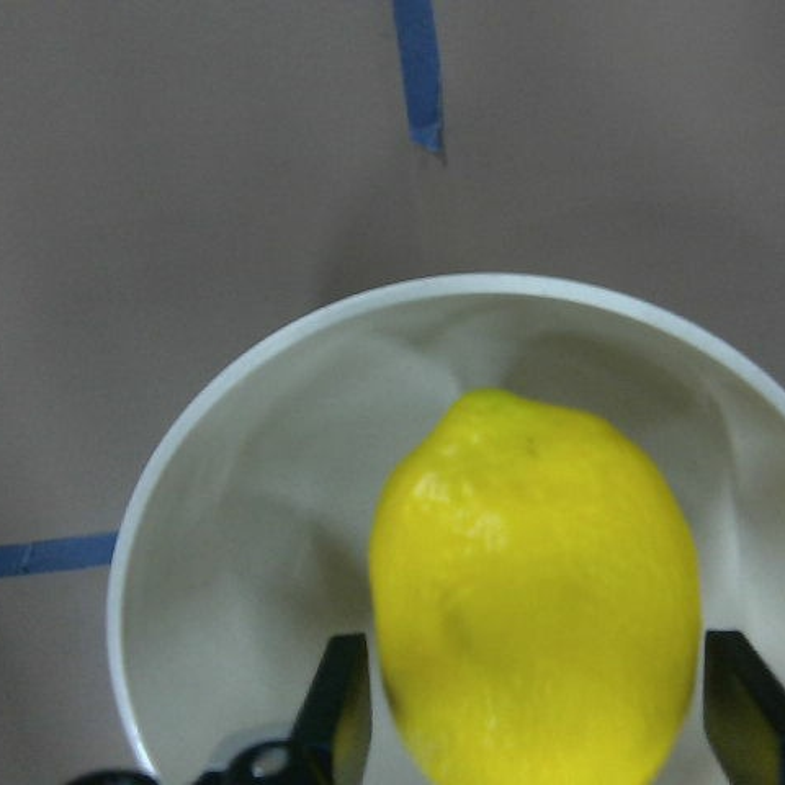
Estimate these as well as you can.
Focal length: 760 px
[INFO] sideways offset of the bowl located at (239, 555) from fingertips (m; positive means right): -0.07
[INFO] forward gap from the jaw tips along the gripper's axis to the bowl (m): 0.02
